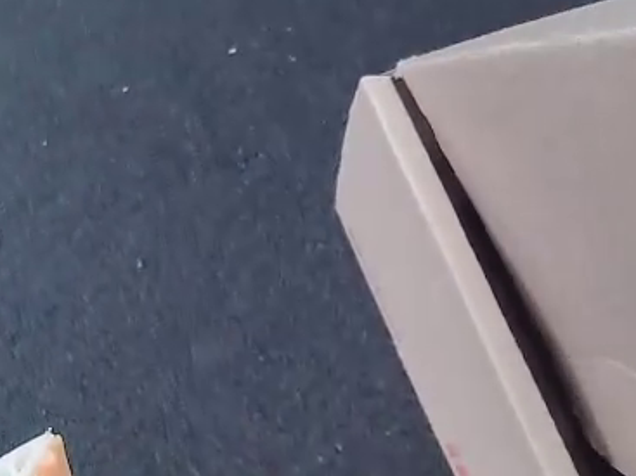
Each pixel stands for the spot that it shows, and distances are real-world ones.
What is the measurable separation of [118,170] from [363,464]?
109 mm

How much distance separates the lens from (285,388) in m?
0.256

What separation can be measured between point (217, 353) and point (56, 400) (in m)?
0.048

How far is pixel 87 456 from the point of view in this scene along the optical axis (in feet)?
0.813

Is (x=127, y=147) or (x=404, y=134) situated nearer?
(x=404, y=134)

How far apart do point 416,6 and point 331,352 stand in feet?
0.368

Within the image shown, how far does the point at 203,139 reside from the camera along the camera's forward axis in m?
0.275

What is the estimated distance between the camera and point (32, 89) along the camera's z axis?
0.277 m

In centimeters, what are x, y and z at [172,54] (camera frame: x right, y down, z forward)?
(-4.5, -5.6, 28.2)

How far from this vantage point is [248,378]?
0.256 meters

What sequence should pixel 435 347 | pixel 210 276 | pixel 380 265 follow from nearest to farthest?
1. pixel 435 347
2. pixel 380 265
3. pixel 210 276

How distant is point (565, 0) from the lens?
0.296 metres

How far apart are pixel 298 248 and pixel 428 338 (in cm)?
5.8

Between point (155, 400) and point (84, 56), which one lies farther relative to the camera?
point (84, 56)

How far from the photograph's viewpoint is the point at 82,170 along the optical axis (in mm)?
271

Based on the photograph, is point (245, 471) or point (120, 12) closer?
point (245, 471)

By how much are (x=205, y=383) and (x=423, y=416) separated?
2.37 inches

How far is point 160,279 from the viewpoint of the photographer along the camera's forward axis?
26.3cm

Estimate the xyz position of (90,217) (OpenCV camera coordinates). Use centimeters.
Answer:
(-6.6, -0.7, 26.7)

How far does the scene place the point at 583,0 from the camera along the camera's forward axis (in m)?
0.296

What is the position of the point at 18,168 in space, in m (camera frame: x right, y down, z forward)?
(-0.091, -0.022, 0.270)

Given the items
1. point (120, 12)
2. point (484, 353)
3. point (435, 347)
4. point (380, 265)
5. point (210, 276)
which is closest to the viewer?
point (484, 353)

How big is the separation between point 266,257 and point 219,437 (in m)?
0.051
